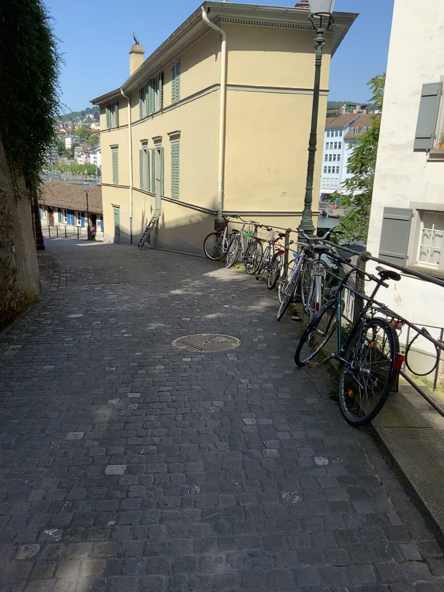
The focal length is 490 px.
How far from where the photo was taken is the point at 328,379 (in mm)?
3969

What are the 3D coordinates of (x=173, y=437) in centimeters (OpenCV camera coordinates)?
(-30, 87, 301)

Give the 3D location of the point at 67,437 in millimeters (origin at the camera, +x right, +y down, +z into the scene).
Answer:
(-950, 870, 3010)

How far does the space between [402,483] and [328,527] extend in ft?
1.79

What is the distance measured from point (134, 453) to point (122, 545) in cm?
77

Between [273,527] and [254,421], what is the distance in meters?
1.07

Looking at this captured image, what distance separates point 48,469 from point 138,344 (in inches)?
91.3

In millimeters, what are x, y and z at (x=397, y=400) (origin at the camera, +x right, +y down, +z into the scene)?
(1194, 723, 3375)

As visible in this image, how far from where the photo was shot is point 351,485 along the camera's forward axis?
2471 millimetres

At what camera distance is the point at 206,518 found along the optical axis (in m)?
2.24

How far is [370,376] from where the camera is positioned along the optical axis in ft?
10.2

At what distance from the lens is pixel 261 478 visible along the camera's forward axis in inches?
100

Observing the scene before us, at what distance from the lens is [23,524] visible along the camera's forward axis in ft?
7.25

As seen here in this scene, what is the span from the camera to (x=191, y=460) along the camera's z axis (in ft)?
8.99

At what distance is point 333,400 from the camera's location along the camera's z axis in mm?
3535

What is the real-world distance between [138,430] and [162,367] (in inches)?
46.5

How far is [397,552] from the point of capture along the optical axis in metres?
2.00
